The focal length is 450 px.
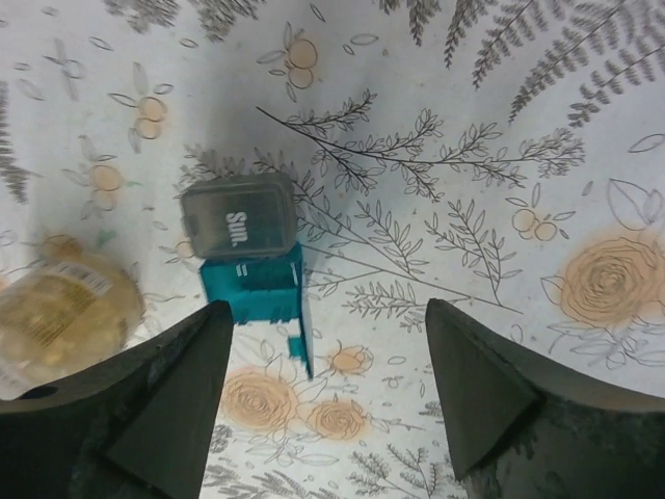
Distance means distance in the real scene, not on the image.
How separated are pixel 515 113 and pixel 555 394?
0.119 m

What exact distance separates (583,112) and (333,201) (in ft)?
0.315

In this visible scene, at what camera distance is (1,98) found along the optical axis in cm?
17.2

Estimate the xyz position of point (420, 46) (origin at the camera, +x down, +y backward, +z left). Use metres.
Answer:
(-0.070, -0.155, -0.030)

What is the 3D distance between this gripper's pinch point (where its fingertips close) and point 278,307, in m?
0.033

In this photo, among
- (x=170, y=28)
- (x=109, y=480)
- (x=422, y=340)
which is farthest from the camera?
(x=422, y=340)

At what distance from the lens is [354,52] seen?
6.19 inches

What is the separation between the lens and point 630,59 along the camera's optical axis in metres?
0.152

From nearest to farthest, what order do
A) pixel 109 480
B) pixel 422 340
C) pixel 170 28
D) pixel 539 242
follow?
pixel 109 480
pixel 170 28
pixel 539 242
pixel 422 340

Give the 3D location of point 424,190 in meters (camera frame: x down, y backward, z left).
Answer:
(-0.023, -0.176, -0.036)

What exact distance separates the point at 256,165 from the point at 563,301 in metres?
0.141

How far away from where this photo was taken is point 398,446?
0.765 feet

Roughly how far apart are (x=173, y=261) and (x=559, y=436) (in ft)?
0.557

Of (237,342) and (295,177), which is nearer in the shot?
(295,177)

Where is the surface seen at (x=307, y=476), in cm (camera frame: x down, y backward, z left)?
(12.6, -24.7, 1.4)

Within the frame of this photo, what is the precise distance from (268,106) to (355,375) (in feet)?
0.422

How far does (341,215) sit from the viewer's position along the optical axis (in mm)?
182

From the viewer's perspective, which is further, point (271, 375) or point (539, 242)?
point (271, 375)

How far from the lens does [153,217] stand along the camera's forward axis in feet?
0.619

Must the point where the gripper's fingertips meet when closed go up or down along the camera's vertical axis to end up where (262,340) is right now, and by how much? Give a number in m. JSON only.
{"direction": "down", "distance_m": 0.023}

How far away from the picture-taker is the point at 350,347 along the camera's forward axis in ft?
0.685

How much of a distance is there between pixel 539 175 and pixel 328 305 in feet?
0.330

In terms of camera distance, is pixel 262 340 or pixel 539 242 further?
pixel 262 340

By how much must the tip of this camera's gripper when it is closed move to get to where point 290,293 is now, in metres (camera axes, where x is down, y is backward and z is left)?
(-0.003, -0.024, 0.015)

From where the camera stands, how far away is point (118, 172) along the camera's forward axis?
18.2 centimetres

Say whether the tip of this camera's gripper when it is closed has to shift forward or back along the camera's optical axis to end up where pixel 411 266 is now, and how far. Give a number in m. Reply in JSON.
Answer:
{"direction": "forward", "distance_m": 0.041}

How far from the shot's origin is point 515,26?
0.150 meters
